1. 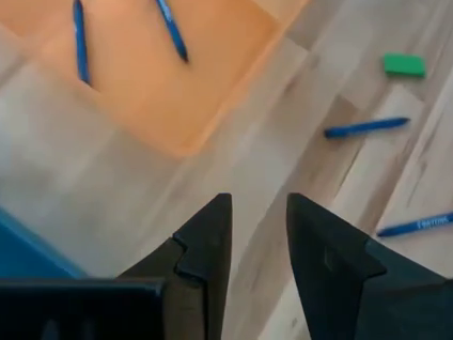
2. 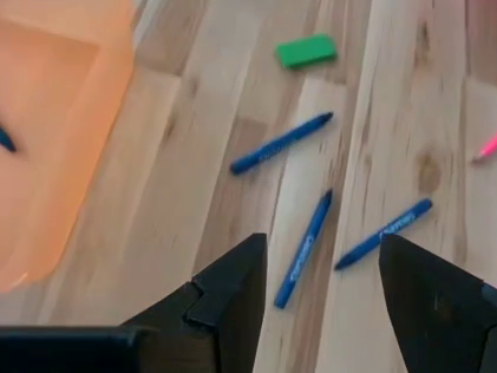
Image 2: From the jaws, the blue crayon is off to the right as seen in the photo.
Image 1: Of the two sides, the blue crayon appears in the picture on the right.
